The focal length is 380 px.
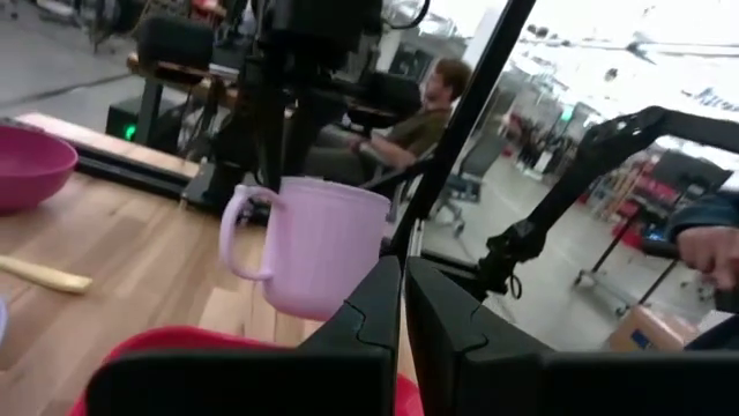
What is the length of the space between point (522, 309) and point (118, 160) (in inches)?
105.93

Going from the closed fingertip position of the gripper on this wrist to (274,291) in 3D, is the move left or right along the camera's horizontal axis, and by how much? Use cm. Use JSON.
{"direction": "left", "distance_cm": 7.4}

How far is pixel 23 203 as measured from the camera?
1.571ft

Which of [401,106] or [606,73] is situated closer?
[401,106]

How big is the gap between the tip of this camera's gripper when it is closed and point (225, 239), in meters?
0.15

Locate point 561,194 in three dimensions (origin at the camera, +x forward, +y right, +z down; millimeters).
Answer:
(690, 352, -31)

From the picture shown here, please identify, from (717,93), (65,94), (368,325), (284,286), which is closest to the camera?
(368,325)

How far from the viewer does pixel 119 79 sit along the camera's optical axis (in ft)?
12.09

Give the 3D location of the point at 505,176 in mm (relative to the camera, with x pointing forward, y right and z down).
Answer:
(4516, 1612, -425)

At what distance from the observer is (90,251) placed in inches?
19.06

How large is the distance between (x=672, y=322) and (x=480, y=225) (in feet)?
5.14

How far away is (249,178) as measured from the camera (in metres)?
0.69

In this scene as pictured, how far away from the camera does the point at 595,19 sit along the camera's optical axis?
3898mm

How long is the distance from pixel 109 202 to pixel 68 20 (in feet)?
17.20

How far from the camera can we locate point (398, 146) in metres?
1.84

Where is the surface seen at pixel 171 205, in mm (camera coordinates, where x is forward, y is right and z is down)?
(651, -351, -11)

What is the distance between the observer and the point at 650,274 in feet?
12.28

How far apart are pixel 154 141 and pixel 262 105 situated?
5.564ft

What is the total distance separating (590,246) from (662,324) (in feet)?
5.31

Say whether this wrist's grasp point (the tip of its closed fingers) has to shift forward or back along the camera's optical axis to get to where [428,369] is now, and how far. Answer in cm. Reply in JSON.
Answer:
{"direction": "back", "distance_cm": 3.1}

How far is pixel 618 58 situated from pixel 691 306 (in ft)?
8.37

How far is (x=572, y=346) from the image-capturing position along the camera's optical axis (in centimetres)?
250.7

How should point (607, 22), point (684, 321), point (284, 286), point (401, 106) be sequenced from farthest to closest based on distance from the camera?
point (607, 22), point (684, 321), point (401, 106), point (284, 286)

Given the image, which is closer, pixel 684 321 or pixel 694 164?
pixel 684 321

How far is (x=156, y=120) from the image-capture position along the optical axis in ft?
5.34

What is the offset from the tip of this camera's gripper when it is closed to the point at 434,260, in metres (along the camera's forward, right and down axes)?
(0.712, 0.128, 0.089)

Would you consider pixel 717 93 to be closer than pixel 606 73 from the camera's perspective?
Yes
